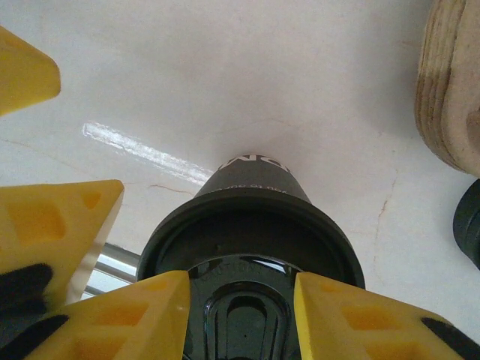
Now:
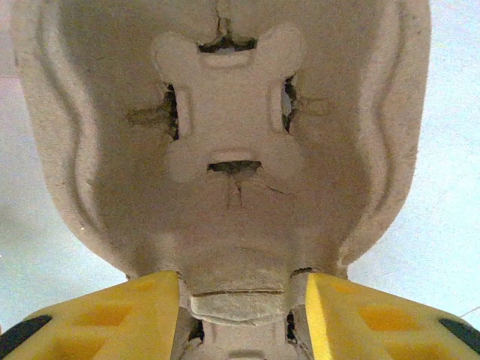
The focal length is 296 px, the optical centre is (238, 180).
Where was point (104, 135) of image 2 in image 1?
out of view
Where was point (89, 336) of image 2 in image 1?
on the gripper
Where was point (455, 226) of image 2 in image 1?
out of view
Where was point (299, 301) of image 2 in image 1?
moved
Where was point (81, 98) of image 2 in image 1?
out of view
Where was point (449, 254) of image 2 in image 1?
out of view
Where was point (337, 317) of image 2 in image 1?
on the gripper
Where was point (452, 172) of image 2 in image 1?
out of view
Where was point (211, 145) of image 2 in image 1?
out of view
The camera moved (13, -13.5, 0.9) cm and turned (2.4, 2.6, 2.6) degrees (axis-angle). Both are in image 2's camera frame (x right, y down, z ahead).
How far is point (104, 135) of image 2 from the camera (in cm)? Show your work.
Same point in image 1: out of view, so can't triangulate
Depth ≈ 8.7 cm
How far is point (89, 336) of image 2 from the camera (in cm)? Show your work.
Same point in image 1: it moves with the camera, so can't triangulate
Depth ≈ 5.8 cm
